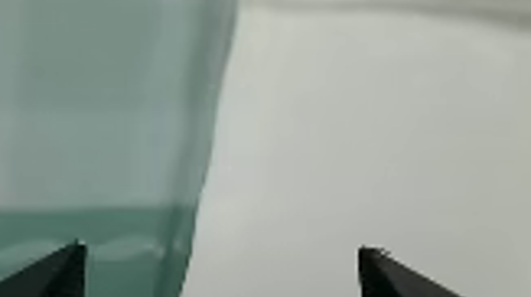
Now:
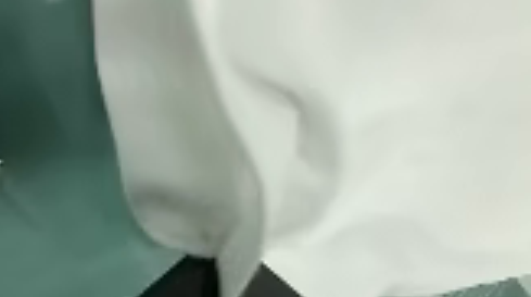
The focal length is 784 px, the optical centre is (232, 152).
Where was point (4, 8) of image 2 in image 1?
[116, 272]
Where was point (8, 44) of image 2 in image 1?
[120, 287]
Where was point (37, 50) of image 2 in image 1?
[135, 288]
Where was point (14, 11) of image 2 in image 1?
[120, 273]
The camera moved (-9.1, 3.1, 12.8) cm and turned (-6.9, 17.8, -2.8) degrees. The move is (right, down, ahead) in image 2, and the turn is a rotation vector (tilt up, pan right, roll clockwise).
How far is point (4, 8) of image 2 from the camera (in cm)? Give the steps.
In image 1: (116, 272)
Lens distortion: small
Without the rotation = (116, 272) rotated by (6.9, -17.8, 2.8) degrees = (-155, 171)
Parallax in y = 171 - 8 = 163 px
Pixels from centre = 171 - 152 = 19 px
Depth = (focal length × move down - pixels from centre × move ahead) / parallax = (784 × 3.1 - 19 × 12.8) / 163 = (2430.4 - 243.2) / 163 = 2187.2 / 163 = 13.4 cm
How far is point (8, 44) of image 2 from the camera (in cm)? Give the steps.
In image 1: (120, 287)
Lens distortion: small
Without the rotation = (120, 287) rotated by (6.9, -17.8, 2.8) degrees = (-151, 187)
Parallax in x = -151 - 8 = -159 px
Pixels from centre = -151 - 232 = -383 px
Depth = (focal length × move right - pixels from centre × move ahead) / parallax = (784 × (-9.1) - (-383) × 12.8) / (-159) = (-7134.4 - (-4902.4)) / (-159) = -2232 / (-159) = 14.0 cm
